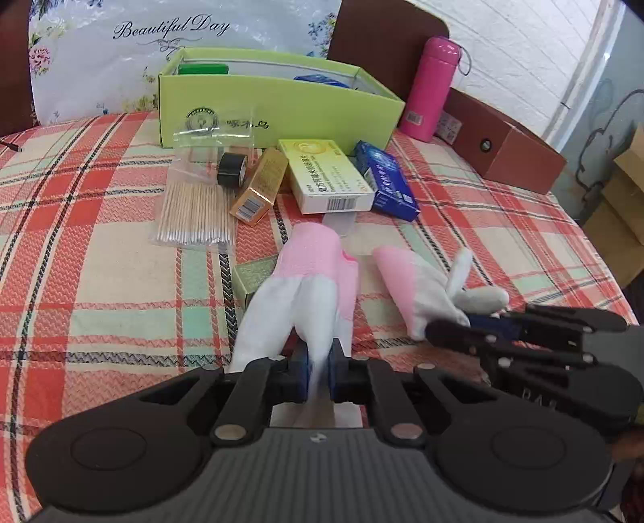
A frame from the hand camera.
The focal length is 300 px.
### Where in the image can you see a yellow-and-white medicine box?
(326, 177)

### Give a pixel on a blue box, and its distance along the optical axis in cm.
(386, 181), 29.5 centimeters

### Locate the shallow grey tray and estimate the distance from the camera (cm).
no shallow grey tray visible

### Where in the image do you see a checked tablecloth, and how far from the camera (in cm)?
(100, 257), 18.1 centimeters

